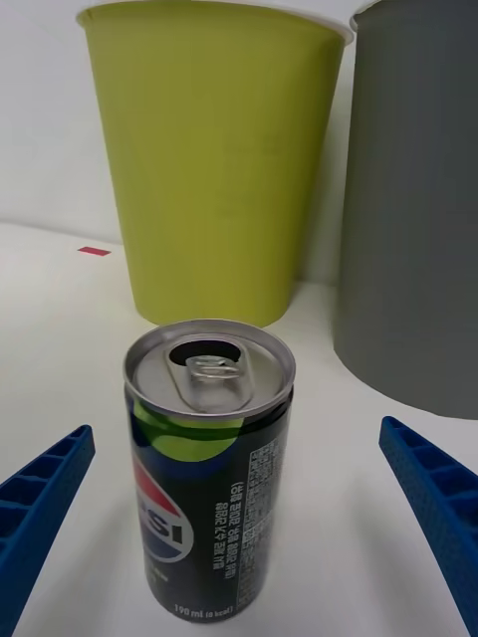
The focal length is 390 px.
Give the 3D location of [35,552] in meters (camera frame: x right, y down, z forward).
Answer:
(-0.051, 0.059, 0.099)

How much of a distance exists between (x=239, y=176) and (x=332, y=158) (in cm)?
17.6

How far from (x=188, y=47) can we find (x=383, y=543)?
0.285 metres

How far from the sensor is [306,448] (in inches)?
9.00

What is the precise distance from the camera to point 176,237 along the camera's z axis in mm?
300

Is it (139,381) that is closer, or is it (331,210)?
(139,381)

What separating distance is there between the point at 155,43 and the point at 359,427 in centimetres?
26.7

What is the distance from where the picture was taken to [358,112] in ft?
0.767

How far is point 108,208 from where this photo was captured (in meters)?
0.547

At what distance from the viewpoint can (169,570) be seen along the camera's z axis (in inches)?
5.22

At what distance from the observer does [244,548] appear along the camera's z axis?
12.9cm

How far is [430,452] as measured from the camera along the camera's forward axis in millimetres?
126

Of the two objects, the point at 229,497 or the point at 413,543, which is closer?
the point at 229,497

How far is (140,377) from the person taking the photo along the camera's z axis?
0.113 metres

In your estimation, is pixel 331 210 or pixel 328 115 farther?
pixel 331 210

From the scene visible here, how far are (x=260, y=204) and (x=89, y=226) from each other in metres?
0.372

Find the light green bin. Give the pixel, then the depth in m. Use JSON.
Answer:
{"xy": [214, 150], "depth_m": 0.261}

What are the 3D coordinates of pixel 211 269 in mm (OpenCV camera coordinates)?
(-19, -41, 310)
